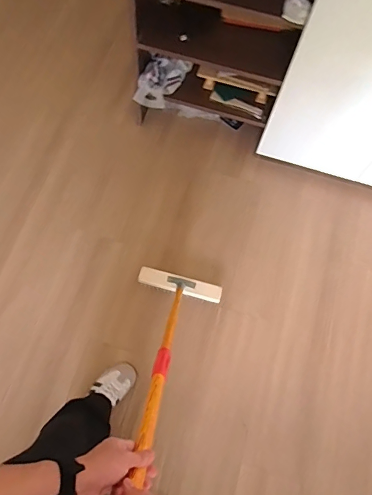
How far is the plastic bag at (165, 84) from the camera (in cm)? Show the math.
Edges: (174, 58), (142, 106)
Physical span ≈ 20.3 cm
Apparent span = √((174 − 142)² + (106 − 58)²) = 58 px
Focal length ≈ 410 px
Distance from the camera = focal length × physical span / apparent span = 410 × 20.3 / 58 = 143.5 cm
